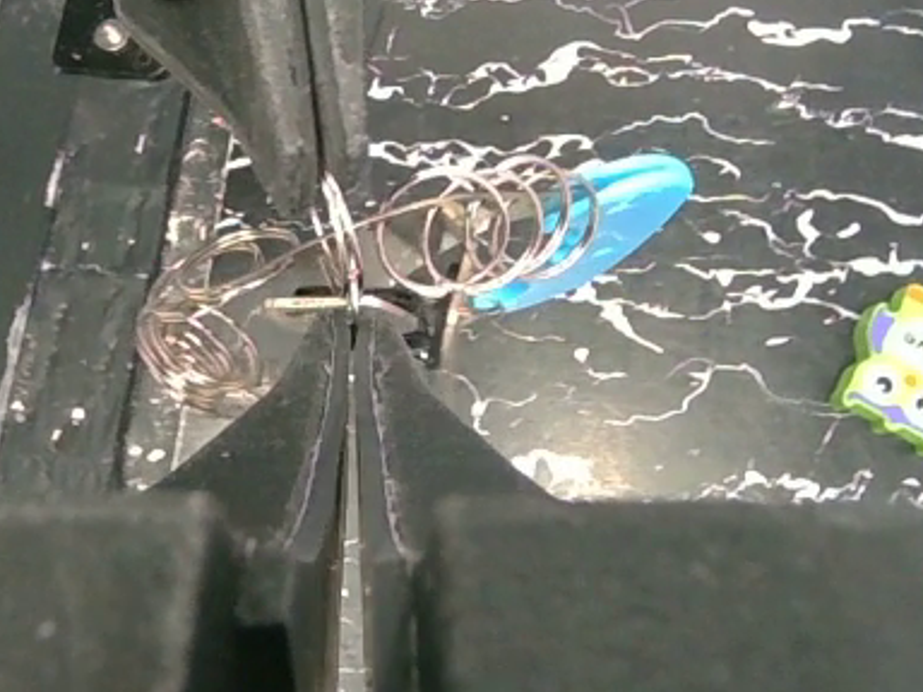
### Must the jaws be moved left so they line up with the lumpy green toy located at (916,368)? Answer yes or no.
No.

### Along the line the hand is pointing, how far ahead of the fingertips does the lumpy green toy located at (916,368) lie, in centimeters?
14.5 centimeters.

